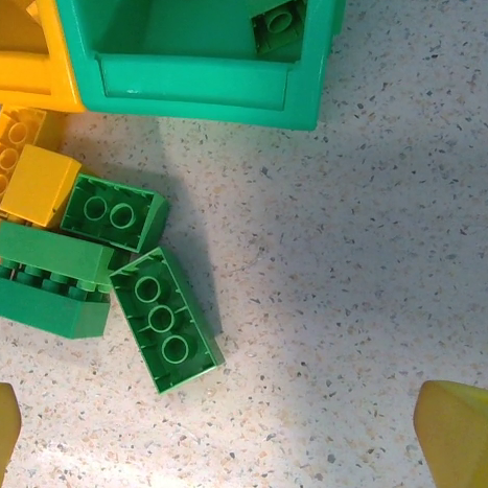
Left or right of the gripper: the upside-down green lego? -> left
What is the depth value of the upside-down green lego? Give it in cm. Round it. -> 21
